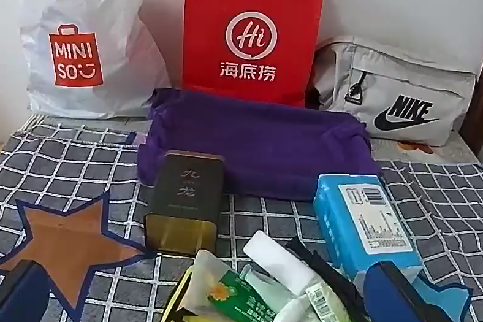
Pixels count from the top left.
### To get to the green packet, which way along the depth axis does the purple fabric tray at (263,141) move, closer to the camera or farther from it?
closer

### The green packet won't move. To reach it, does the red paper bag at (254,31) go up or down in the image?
down

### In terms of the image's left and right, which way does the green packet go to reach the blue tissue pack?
right

